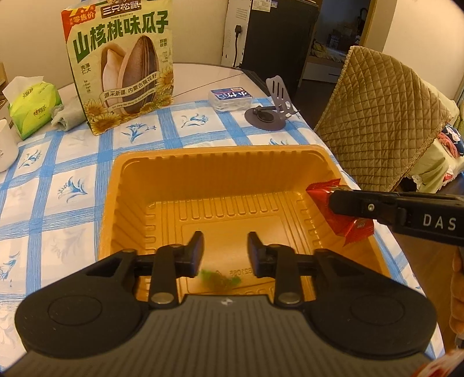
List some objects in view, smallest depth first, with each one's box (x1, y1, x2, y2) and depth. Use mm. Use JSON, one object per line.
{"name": "orange plastic tray", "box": [99, 146, 388, 299], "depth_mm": 269}
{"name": "sunflower seed bag", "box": [61, 0, 173, 135], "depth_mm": 278}
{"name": "gray cloth", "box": [51, 96, 86, 131], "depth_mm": 330}
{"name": "brown quilted chair cover", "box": [315, 46, 452, 191], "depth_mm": 572}
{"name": "black refrigerator", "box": [240, 0, 319, 98], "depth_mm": 705}

